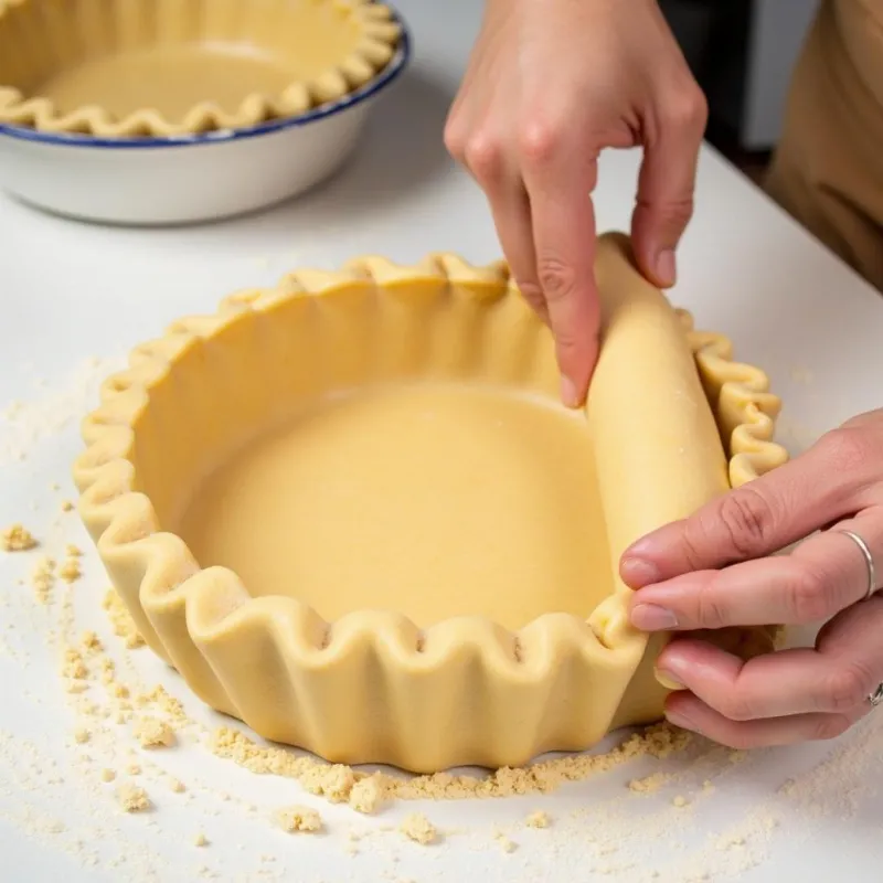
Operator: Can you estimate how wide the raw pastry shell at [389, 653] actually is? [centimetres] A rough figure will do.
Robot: 23 centimetres.
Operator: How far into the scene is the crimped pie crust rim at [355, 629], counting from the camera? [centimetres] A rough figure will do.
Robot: 58 centimetres.
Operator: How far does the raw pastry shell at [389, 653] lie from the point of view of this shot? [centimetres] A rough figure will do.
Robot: 58 centimetres.
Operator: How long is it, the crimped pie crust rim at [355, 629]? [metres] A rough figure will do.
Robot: 0.24 metres.
